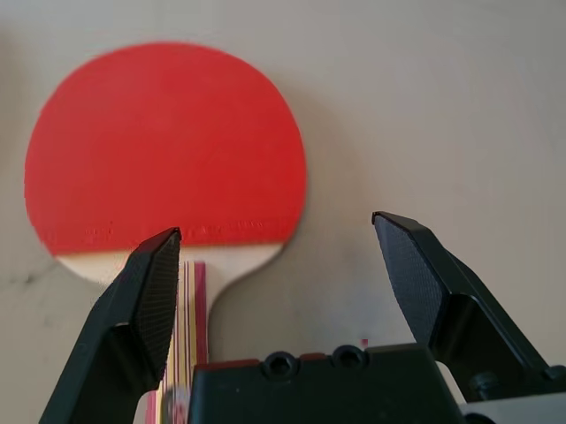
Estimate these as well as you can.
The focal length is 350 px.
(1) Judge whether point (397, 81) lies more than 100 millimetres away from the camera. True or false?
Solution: true
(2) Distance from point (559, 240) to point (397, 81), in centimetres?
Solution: 15.4 centimetres
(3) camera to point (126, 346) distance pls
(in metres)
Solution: 0.084 metres
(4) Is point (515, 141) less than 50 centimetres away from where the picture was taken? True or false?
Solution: true
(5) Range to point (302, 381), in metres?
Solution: 0.060 metres
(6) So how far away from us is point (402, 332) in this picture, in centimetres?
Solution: 18.9 centimetres
